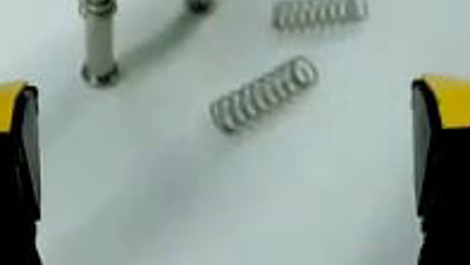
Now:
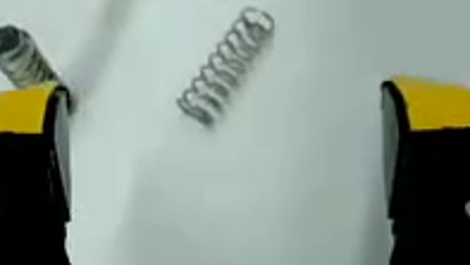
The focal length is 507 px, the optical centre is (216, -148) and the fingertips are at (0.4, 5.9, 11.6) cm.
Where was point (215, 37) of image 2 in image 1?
[263, 68]
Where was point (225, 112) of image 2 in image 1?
[252, 129]
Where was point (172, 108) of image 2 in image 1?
[205, 111]
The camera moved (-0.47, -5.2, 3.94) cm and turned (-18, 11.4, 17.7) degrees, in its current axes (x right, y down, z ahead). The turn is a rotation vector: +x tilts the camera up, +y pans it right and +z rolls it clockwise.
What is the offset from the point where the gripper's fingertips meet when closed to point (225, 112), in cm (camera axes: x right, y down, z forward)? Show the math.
Match in image 1: (252, 129)
Lens distortion: large, but it mostly cancels out here
Corrected for the turn = (252, 129) rotated by (18, -11.4, -17.7) degrees = (204, -58)
Disparity in y = -58 − 112 = -170 px
Pixels from centre = -58 − (-148) = 90 px
Depth = (focal length × move down − pixels from centre × move ahead) / disparity = (507 × (-5.2) − 90 × 3.94) / (-170) = (-2636.4 − 354.6) / (-170) = -2991 / (-170) = 17.6 cm
Right of the camera ≈ 0.3 cm
Down from the camera ≈ 9.9 cm
From the fingertips = (right, down, depth) − fingertips = (0.3, 9.9, 17.6) − (0.4, 5.9, 11.6) = (-0.1, 4.0, 6.0) cm
Would the fingertips close on that exact spot? no
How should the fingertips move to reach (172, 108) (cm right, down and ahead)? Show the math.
Match in image 1: (205, 111)
Lens distortion: large, but it mostly cancels out here
Corrected for the turn = (205, 111) rotated by (18, -11.4, -17.7) degrees = (159, -57)
Disparity in y = -57 − 108 = -165 px
Pixels from centre = -57 − (-148) = 91 px
Depth = (focal length × move down − pixels from centre × move ahead) / disparity = (507 × (-5.2) − 91 × 3.94) / (-165) = (-2636.4 − 358.54) / (-165) = -2994.94 / (-165) = 18.2 cm
Right of the camera ≈ -1.7 cm
Down from the camera ≈ 10.1 cm
From the fingertips = (right, down, depth) − fingertips = (-1.7, 10.1, 18.2) − (0.4, 5.9, 11.6) = (-2.1, 4.2, 6.6) cm
Would the fingertips close on that exact spot? no
